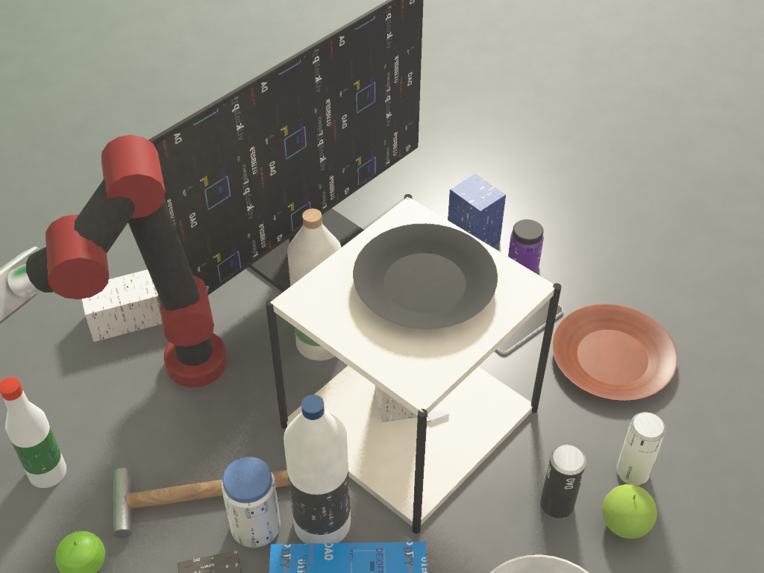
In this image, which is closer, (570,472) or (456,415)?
(570,472)

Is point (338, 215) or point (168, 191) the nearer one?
point (168, 191)

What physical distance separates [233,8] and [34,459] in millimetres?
1393

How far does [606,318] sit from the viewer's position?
1.850 m

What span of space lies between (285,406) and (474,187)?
570mm

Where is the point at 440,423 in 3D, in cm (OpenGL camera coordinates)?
(9.7, -22.7, -168.9)

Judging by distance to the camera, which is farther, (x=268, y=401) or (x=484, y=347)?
(x=268, y=401)

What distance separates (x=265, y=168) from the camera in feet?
5.660

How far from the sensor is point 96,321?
1792 millimetres

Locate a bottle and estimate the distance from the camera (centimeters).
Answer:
(31, 436), 152.3 centimeters

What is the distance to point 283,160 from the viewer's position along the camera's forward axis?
1.750m

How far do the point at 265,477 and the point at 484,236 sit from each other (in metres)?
0.702

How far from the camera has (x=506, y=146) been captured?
2.195 m

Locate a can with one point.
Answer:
(640, 448)

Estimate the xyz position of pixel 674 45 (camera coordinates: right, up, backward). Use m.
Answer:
(0.703, 0.581, -2.452)

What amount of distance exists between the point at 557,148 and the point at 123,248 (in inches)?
36.67

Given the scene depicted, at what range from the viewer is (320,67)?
169.5 cm

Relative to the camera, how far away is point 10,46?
2.443 metres

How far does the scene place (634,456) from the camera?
156.8 cm
